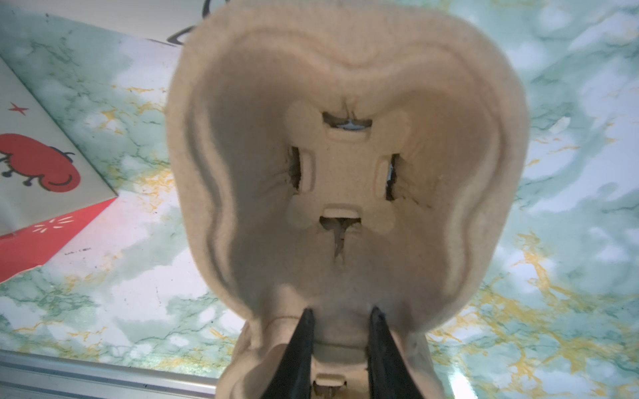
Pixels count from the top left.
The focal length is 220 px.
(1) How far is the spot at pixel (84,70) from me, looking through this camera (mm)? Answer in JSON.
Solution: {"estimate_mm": 143}
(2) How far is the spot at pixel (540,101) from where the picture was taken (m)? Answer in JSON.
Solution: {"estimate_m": 0.125}
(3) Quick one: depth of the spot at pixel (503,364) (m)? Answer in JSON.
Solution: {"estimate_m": 0.175}
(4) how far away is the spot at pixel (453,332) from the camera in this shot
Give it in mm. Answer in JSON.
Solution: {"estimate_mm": 171}
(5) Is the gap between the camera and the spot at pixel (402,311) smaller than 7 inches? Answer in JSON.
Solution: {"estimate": true}
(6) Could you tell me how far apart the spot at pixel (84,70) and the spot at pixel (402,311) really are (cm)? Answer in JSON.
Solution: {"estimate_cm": 22.8}
